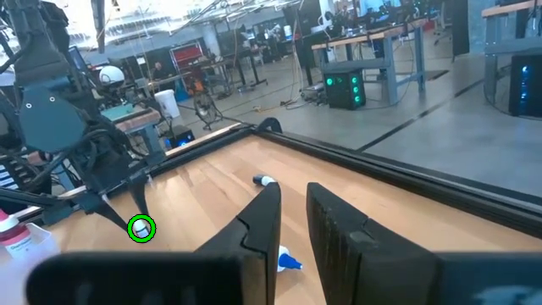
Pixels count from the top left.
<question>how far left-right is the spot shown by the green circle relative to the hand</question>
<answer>218 millimeters left</answer>
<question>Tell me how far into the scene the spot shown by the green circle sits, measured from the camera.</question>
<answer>442 millimeters</answer>
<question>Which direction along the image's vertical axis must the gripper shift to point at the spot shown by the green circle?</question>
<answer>down</answer>
